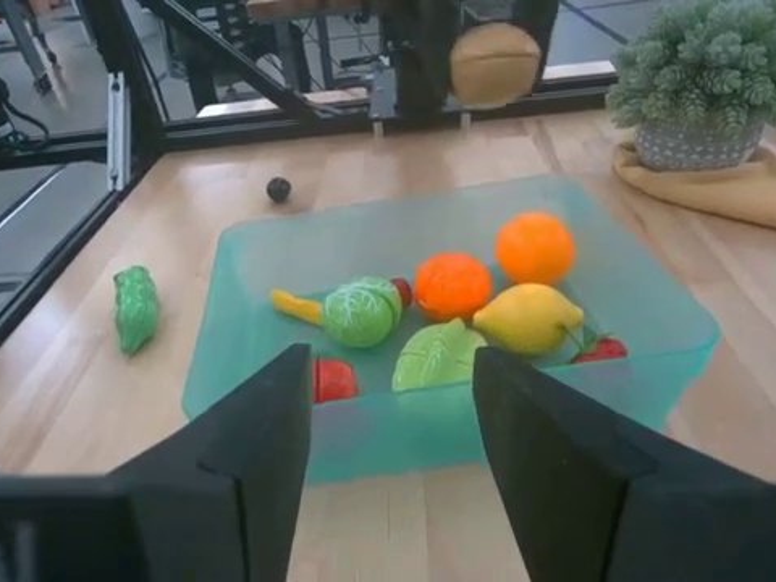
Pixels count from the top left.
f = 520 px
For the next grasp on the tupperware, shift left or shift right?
left

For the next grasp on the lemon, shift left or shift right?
right

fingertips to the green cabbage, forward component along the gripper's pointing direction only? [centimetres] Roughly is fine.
roughly 21 centimeters

